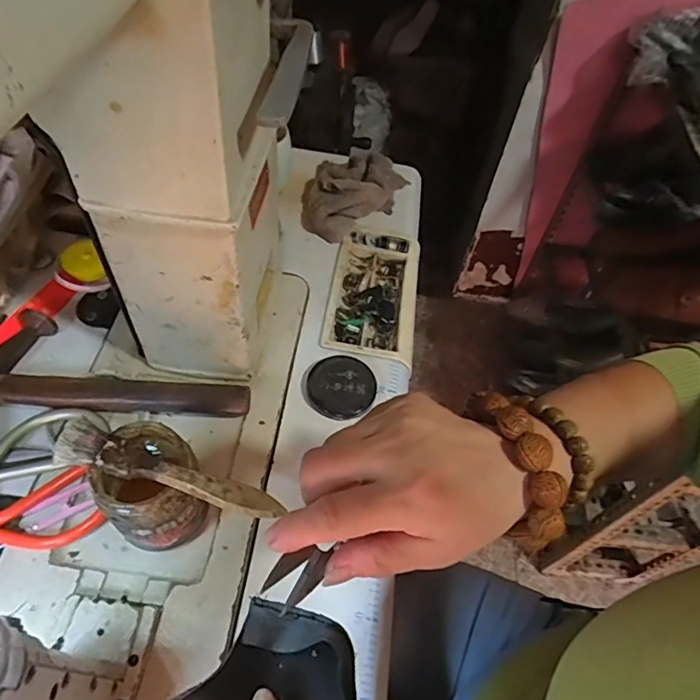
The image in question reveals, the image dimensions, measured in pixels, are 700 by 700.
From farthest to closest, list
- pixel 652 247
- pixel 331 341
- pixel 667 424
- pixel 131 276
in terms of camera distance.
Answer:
1. pixel 652 247
2. pixel 331 341
3. pixel 131 276
4. pixel 667 424

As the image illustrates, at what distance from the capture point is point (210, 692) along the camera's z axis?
0.695 ft

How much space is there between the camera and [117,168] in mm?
303

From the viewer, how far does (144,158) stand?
0.296 m

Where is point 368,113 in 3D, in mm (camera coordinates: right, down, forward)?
(59, -760, 1675)

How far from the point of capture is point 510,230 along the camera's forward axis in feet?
4.479

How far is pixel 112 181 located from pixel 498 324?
4.182 ft

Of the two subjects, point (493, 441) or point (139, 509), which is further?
point (139, 509)

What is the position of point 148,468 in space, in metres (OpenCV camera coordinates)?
(-0.125, 0.073, 0.322)

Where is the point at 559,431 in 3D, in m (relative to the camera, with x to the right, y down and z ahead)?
(0.110, 0.043, 0.274)

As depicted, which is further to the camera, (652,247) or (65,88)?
(652,247)

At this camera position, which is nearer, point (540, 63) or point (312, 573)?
point (312, 573)

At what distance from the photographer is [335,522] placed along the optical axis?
223 mm

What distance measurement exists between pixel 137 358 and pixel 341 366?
191 mm

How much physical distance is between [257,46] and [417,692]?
527mm

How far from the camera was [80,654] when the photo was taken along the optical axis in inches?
13.42

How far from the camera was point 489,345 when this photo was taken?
1.433m

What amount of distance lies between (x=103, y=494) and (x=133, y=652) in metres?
0.113

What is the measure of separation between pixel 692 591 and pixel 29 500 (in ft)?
1.436

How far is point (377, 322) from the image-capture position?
552mm

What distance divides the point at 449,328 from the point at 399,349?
3.253 feet

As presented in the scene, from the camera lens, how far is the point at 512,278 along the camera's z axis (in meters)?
1.472

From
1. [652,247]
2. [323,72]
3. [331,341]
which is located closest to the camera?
[331,341]
